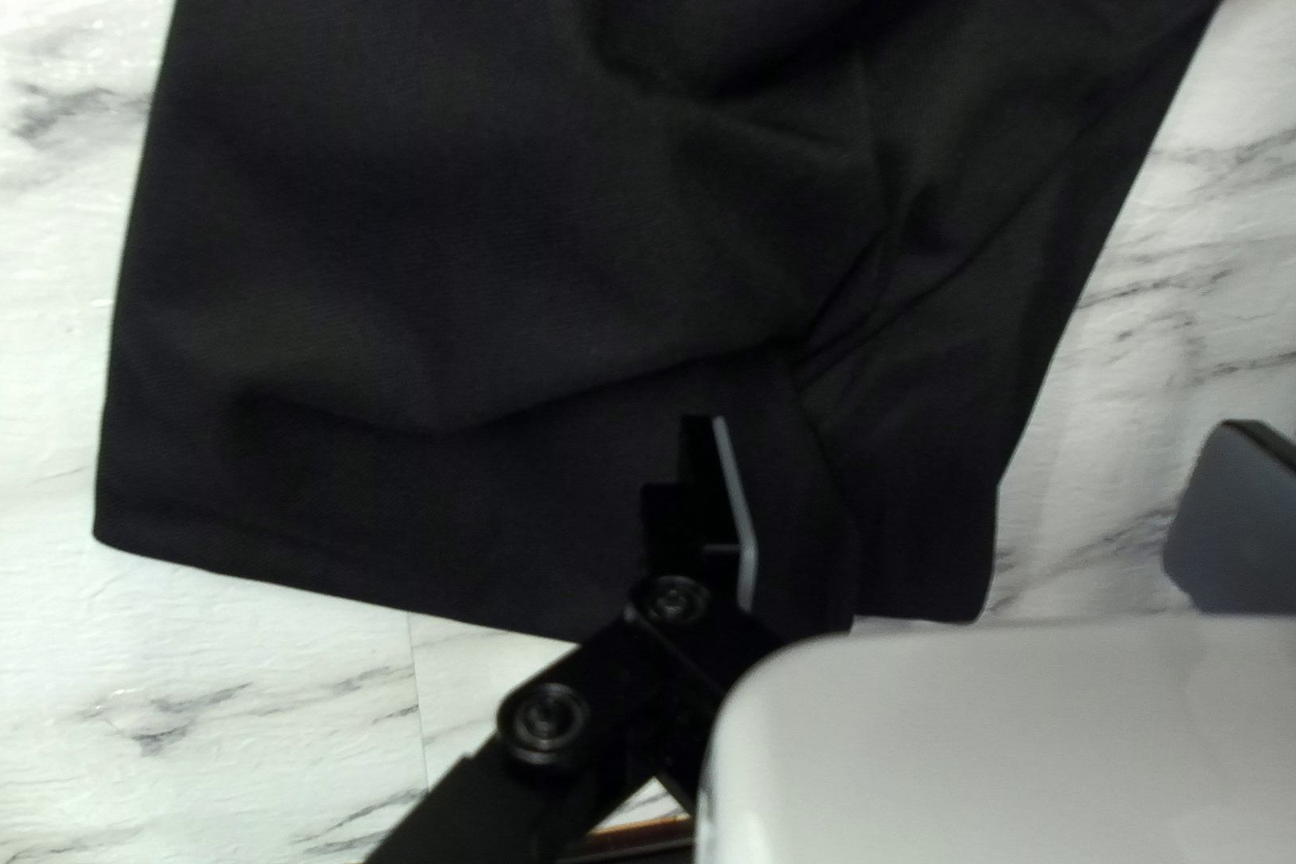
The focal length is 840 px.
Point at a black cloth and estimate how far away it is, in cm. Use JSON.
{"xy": [532, 226], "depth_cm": 19.2}
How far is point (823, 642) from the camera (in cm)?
8.1
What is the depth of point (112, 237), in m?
0.19
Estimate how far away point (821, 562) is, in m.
0.24
